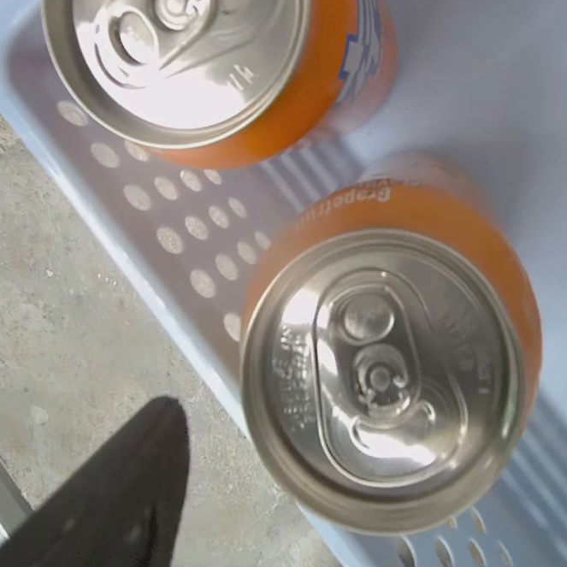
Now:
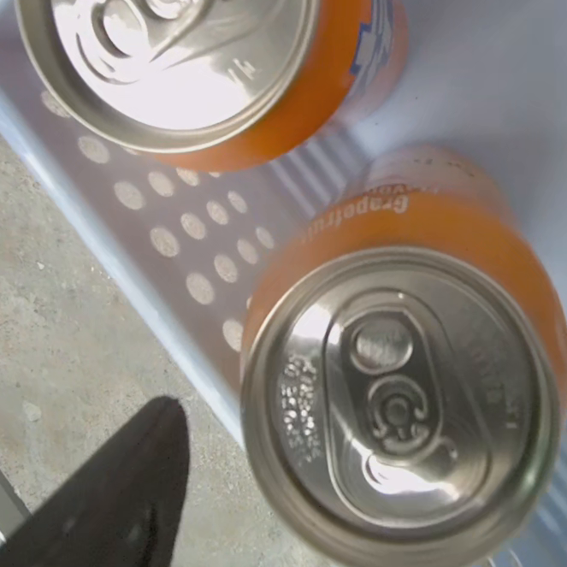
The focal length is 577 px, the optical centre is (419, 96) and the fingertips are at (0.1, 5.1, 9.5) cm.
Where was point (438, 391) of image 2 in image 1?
[417, 360]
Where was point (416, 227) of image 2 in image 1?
[398, 213]
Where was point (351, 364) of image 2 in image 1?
[339, 336]
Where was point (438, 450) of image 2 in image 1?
[417, 413]
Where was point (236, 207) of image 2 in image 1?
[236, 212]
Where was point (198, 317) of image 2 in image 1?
[201, 309]
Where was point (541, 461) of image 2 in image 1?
[510, 423]
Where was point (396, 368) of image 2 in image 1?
[379, 338]
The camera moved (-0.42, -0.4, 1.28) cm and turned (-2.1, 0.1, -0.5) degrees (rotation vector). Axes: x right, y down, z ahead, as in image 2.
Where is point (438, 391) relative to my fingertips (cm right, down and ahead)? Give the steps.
In image 1: (417, 360)
Lens distortion: small
Without the rotation = (417, 360) rotated by (2.1, -0.1, 0.5) degrees = (414, 335)
Parallax in y = 335 - 391 = -56 px
Pixels from centre = 335 - 96 = 239 px
Depth = (focal length * move down - pixels from centre * move ahead) / parallax = (577 * (-0.4) - 239 * 1.28) / (-56) = (-230.8 - 305.92) / (-56) = -536.72 / (-56) = 9.6 cm
Right of the camera: about 0.3 cm
Down from the camera: about 4.6 cm
Offset = (right, down, depth) - fingertips = (0.3, 4.6, 9.6) - (0.1, 5.1, 9.5) = (0.2, -0.5, 0.1) cm
Between the fingers? yes
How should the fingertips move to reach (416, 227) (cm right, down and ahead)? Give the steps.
In image 1: (398, 213)
Lens distortion: small
Without the rotation = (398, 213) rotated by (2.1, -0.1, 0.5) degrees = (396, 191)
Parallax in y = 191 - 227 = -36 px
Pixels from centre = 191 - 96 = 95 px
Depth = (focal length * move down - pixels from centre * move ahead) / parallax = (577 * (-0.4) - 95 * 1.28) / (-36) = (-230.8 - 121.6) / (-36) = -352.4 / (-36) = 9.8 cm
Right of the camera = (x - centre x) * depth / focal length = (416 - 419) * 9.8 / 577 = -0.1 cm
Down from the camera = (y - centre y) * depth / focal length = (227 - 96) * 9.8 / 577 = 2.2 cm
Offset = (right, down, depth) - fingertips = (-0.1, 2.2, 9.8) - (0.1, 5.1, 9.5) = (-0.2, -2.9, 0.3) cm
Between the fingers? no
